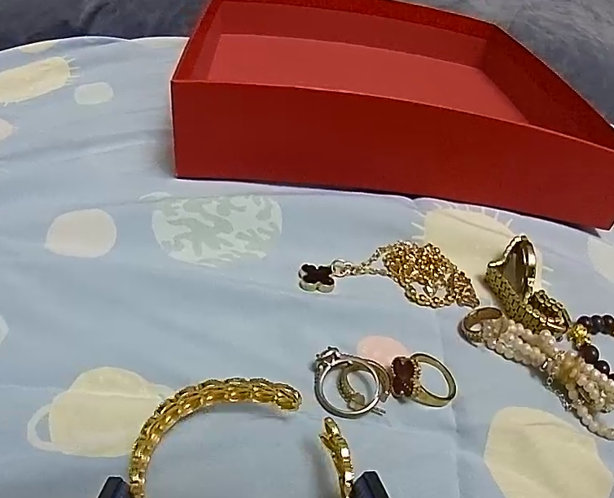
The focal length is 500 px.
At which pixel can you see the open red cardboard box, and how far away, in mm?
[396,86], 357 mm

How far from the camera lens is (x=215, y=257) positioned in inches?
7.50

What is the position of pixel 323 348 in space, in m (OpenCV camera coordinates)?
(0.006, 0.033, 0.166)

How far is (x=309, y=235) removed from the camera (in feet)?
0.680

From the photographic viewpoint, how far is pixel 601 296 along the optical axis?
0.718ft

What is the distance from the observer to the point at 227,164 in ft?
0.739

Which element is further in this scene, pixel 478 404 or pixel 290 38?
pixel 290 38

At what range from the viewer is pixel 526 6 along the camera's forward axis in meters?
0.854

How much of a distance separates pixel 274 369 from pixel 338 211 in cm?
8.5

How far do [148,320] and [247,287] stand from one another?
38mm

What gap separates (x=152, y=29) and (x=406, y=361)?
2.458ft

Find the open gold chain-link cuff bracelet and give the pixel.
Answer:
(234,483)

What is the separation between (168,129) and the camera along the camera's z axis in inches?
10.37

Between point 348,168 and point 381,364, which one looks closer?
point 381,364

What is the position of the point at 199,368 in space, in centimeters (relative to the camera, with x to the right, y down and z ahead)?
(-3.3, 3.7, 15.2)

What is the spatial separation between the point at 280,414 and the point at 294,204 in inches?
3.84

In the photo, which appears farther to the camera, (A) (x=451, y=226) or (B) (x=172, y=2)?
(B) (x=172, y=2)

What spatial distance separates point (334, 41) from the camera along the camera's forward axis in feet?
1.357

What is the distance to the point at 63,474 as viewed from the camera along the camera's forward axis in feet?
0.380
